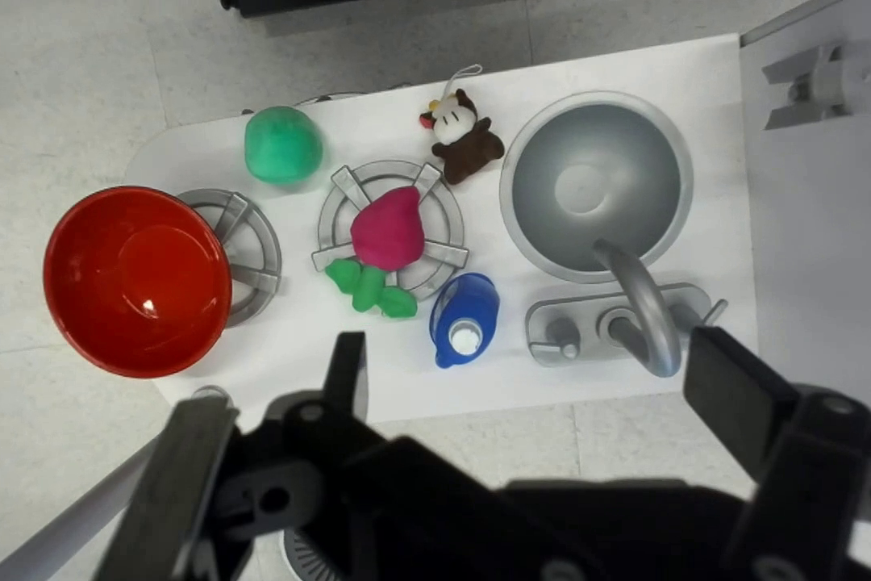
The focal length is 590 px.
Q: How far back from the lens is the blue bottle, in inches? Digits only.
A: 17.6
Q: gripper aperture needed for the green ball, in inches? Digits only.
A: 2.5
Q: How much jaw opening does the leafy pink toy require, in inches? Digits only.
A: 2.4
